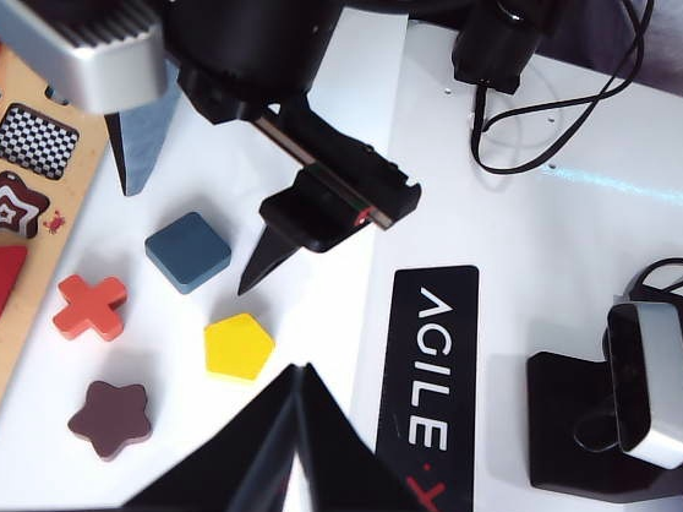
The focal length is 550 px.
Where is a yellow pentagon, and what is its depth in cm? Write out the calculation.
Position in the image: (239, 346)
Edges: (206, 347), (273, 347)
Size in the image = 273 - 206 = 67 px
Physical size ≈ 4.3 cm
Depth = focal length * physical size / size in the image = 550 * 4.3 / 67 = 35.3 cm
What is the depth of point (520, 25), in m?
0.572
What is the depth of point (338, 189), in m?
0.220
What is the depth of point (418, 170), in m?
0.570
